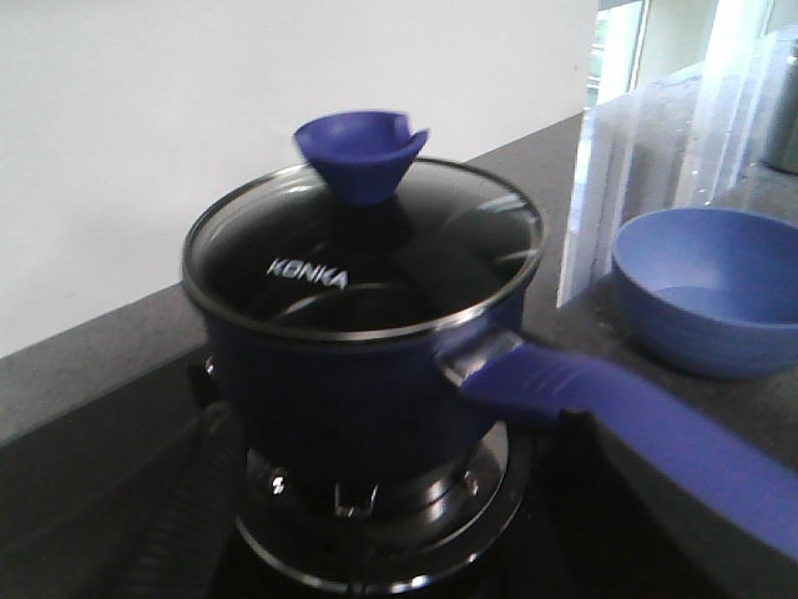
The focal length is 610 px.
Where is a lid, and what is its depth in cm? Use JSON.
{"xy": [287, 261], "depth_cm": 27.1}
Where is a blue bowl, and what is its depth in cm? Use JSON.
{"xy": [705, 275], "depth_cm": 47.1}
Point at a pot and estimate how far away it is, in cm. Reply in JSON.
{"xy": [355, 280], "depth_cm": 25.5}
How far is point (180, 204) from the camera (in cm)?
50.8
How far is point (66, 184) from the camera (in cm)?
44.4
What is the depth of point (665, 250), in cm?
46.9
